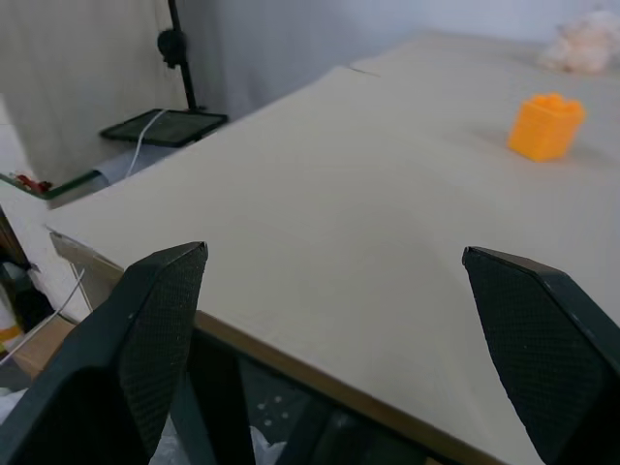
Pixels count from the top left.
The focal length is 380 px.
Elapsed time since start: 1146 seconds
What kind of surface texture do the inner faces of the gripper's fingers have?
Finely ridged or dotted
Could you estimate how far the orange-yellow cube located at 546,126 is from the camera? Use cm.
30.6
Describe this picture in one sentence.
An open dark gripper is held over the edge of a pale table that has a small orange-yellow block and a blurry pale pinkish item on it, with a black stand in the background.
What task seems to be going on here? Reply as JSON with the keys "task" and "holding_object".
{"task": "probably moving toward something on the table to pick it up", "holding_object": false}
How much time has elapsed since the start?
1146 seconds have elapsed since the start.
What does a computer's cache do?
A cache keeps frequently used data close at hand so the computer can get to it faster.
